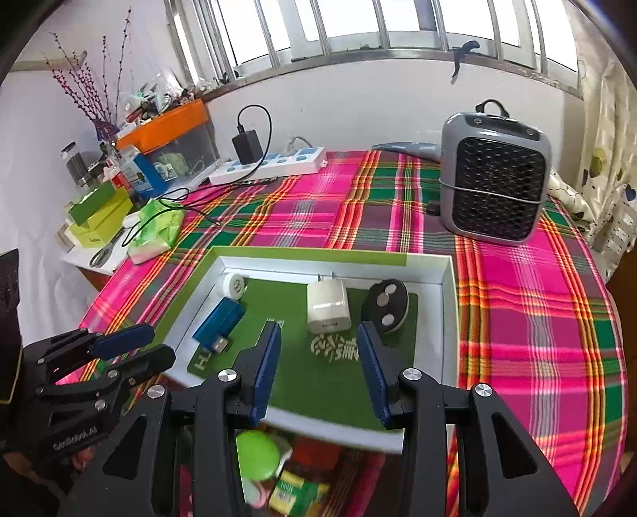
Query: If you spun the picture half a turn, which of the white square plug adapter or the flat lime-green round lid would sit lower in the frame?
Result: The white square plug adapter
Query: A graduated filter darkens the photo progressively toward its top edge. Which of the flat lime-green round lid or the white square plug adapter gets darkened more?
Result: The white square plug adapter
